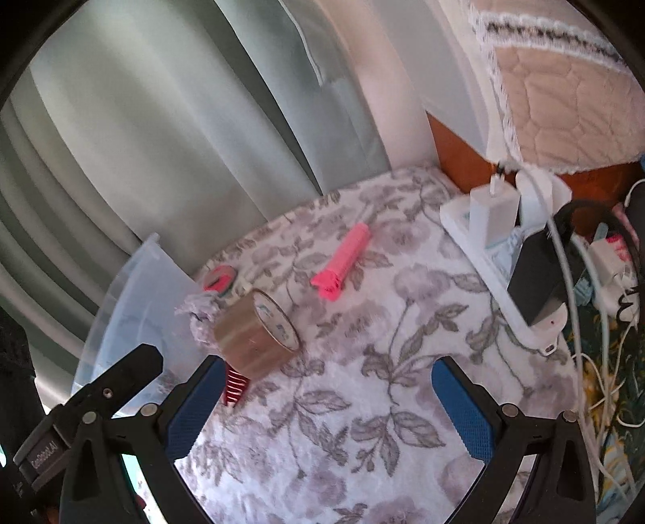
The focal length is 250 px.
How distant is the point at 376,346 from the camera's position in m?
0.232

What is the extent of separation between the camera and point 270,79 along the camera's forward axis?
24.4cm

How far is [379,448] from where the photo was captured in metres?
0.172

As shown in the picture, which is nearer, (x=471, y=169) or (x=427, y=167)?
(x=471, y=169)

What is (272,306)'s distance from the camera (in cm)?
28.6

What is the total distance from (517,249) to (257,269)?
0.374 metres

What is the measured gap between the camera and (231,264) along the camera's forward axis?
1.544 feet

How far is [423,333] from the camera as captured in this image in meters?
0.216

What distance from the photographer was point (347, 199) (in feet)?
1.345

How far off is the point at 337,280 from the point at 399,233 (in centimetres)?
10.3

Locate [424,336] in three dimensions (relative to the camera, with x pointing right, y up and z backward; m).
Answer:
(0.091, -0.049, -0.214)

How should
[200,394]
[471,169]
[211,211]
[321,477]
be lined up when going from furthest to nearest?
[211,211] → [471,169] → [321,477] → [200,394]

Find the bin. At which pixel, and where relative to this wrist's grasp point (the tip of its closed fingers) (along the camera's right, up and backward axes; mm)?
(133, 302), offset (-258, 11, -128)

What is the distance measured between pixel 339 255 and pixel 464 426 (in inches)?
9.78

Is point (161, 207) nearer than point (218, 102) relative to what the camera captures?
No

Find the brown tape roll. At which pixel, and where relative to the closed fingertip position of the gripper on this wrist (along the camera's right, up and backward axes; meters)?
(253, 334), offset (-0.068, -0.011, -0.091)

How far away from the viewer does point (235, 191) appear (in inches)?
15.88

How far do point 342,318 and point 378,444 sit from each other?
14.0 cm

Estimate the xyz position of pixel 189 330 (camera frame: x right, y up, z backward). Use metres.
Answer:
(-0.223, -0.077, -0.357)
